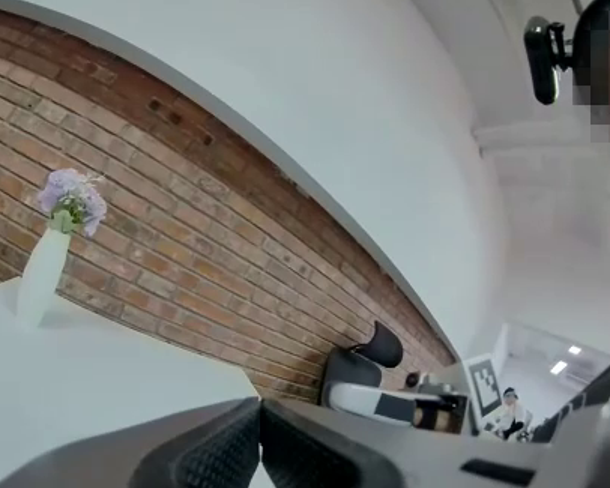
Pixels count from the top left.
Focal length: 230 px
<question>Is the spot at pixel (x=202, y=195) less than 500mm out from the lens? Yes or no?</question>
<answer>no</answer>
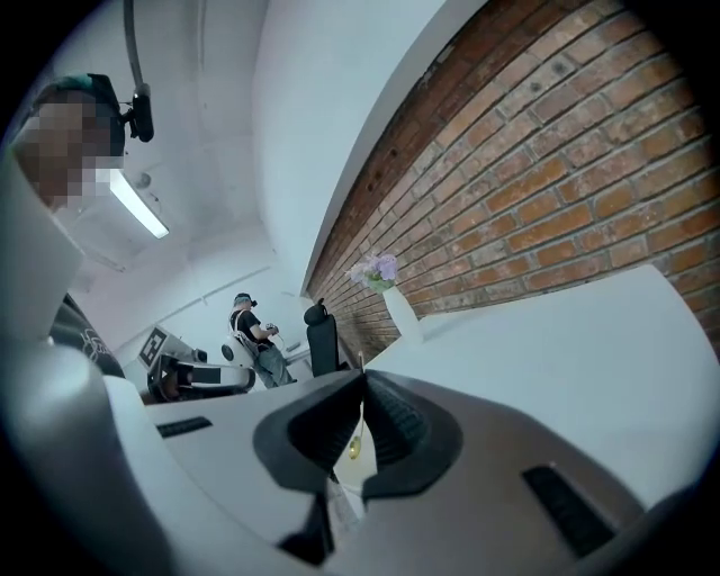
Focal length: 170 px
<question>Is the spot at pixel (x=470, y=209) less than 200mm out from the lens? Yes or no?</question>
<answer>no</answer>
